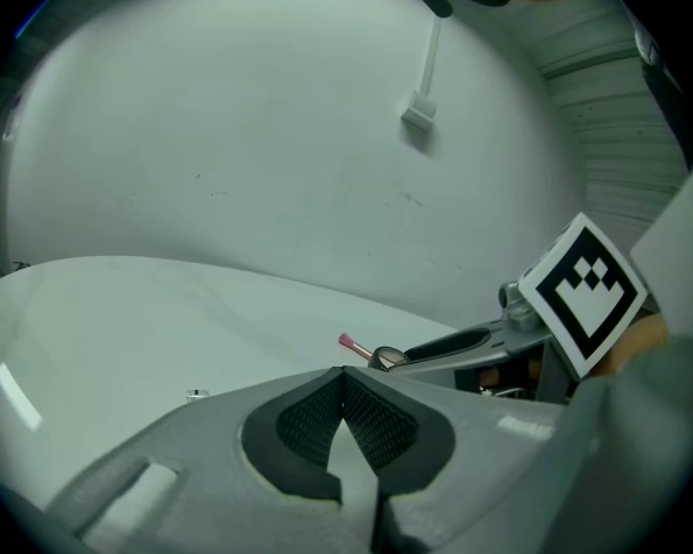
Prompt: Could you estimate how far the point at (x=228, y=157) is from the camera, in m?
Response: 0.351 m.

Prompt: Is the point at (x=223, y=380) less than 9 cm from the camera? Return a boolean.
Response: False

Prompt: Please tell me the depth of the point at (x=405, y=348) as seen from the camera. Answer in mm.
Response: 304 mm.

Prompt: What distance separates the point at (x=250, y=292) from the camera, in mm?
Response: 329 mm.

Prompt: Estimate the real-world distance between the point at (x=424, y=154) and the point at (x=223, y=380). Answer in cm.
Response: 65.9 cm.

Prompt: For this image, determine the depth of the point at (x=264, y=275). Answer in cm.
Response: 44.0 cm.

